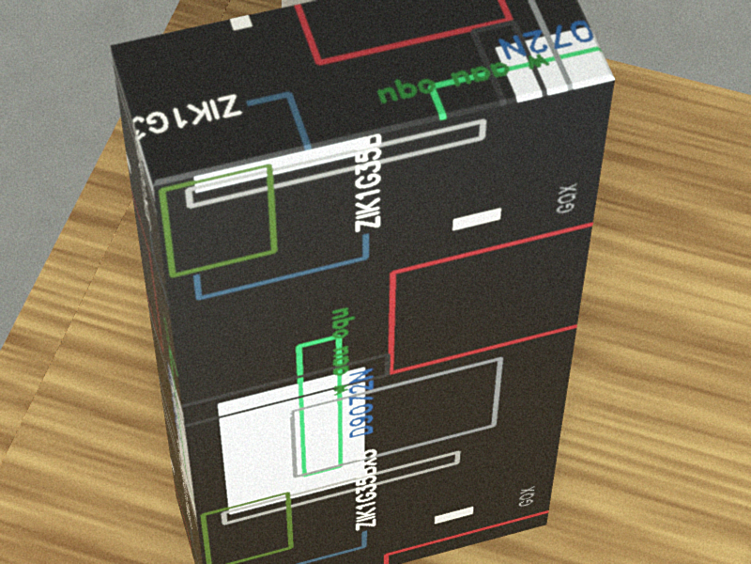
Input: How far back from the lens is the point at (380, 516)?
(A) 175.0 cm
(B) 311.4 cm
(C) 98.4 cm
(D) 55.3 cm
Output: (D) 55.3 cm
Input: What's the distance from my viewpoint to the point at (699, 386)?
(A) 37.5 cm
(B) 61.3 cm
Output: (B) 61.3 cm
Input: What depth would a depth sensor at the camera report for the box at (364, 267)?
(A) 45.8 cm
(B) 17.2 cm
(C) 28.1 cm
(D) 10.5 cm
Output: (A) 45.8 cm
Input: What's the distance to the point at (84, 51) from the camera position?
(A) 231.7 cm
(B) 1518.9 cm
(C) 811.6 cm
(D) 433.7 cm
Output: (A) 231.7 cm
Input: Give the depth of the point at (91, 469) relative to the camera.
(A) 113.9 cm
(B) 59.6 cm
Output: (B) 59.6 cm
Input: Please tell me the depth of the point at (281, 206) as seen from the camera.
(A) 30.1 cm
(B) 43.1 cm
Output: (B) 43.1 cm
